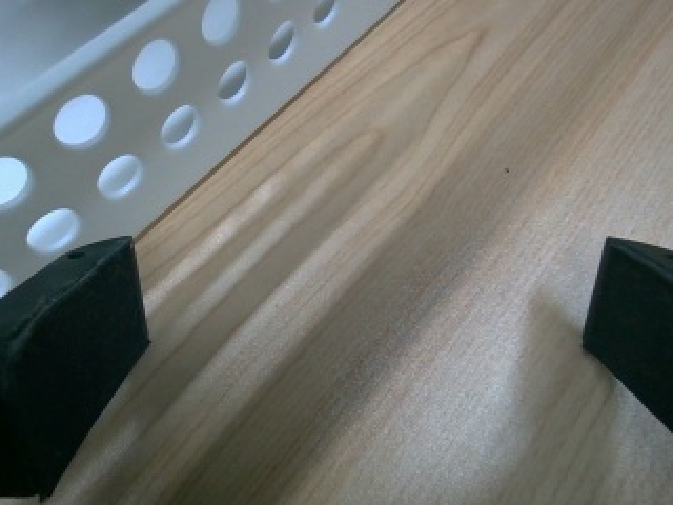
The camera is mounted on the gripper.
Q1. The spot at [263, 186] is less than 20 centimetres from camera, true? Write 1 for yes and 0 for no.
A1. 1

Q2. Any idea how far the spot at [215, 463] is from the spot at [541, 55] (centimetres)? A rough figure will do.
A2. 14 centimetres

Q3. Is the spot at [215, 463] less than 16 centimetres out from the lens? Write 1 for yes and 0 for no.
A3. 1

